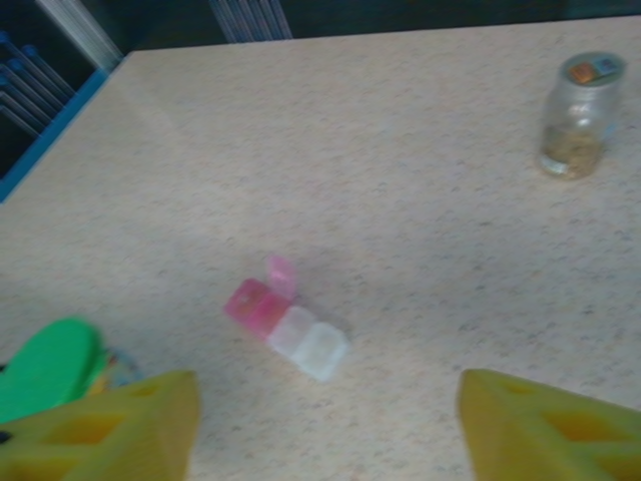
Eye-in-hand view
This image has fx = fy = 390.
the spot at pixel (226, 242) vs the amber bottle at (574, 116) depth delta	139 millimeters
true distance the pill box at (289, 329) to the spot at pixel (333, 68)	371 millimeters
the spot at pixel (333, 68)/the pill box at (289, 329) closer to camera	the pill box at (289, 329)
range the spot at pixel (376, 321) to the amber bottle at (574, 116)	215 millimeters
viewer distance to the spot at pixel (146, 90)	661 millimeters
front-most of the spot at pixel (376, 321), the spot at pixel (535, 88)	the spot at pixel (376, 321)
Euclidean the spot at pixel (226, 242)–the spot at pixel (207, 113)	243 millimeters
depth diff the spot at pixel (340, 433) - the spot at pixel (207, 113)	-275 millimeters
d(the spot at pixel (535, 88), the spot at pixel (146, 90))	591 millimeters
